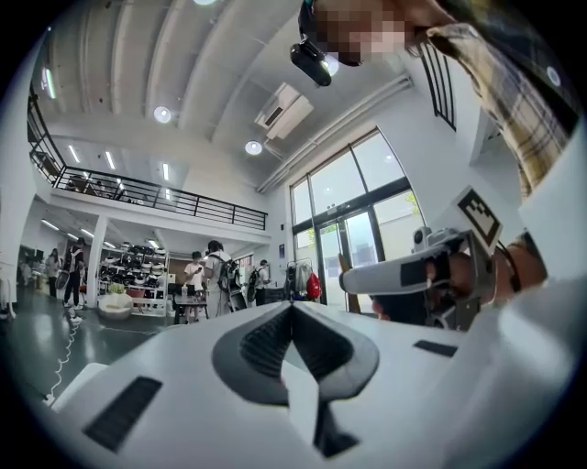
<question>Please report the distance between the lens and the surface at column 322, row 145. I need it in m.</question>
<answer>About 3.70 m</answer>
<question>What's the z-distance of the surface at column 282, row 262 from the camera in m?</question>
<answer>About 4.25 m</answer>
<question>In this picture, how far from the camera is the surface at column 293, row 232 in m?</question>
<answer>About 4.51 m</answer>
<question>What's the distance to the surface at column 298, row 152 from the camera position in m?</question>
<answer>About 3.81 m</answer>
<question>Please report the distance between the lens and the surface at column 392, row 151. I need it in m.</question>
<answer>About 2.45 m</answer>
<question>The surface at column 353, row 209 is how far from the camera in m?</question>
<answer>About 3.07 m</answer>
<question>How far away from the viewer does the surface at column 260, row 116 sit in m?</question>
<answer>About 3.04 m</answer>
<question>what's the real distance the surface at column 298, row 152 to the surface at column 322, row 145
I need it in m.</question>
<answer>About 0.76 m</answer>
